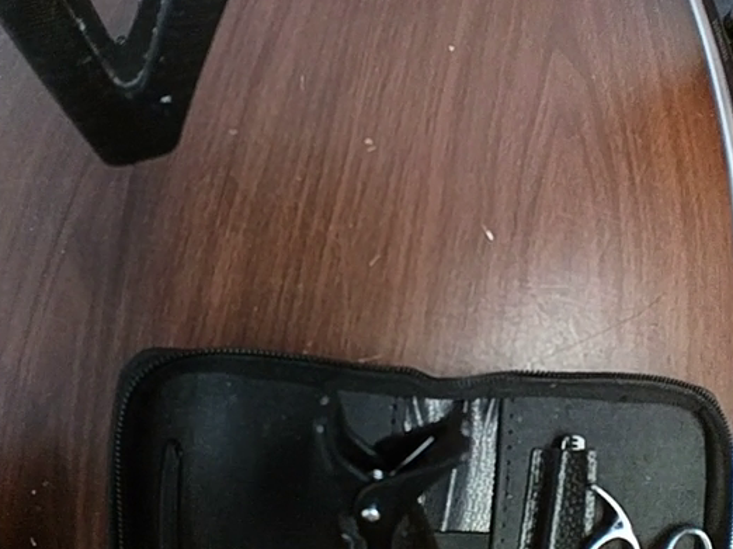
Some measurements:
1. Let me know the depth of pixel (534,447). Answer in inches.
Along the camera's viewing axis, pixel (534,447) is 5.6 inches out.
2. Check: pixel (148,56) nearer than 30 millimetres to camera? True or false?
false
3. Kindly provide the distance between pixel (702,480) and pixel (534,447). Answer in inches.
From pixel (702,480) to pixel (534,447) it is 2.9 inches.
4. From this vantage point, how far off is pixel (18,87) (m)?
Pixel (18,87) appears at a camera distance of 0.193 metres.
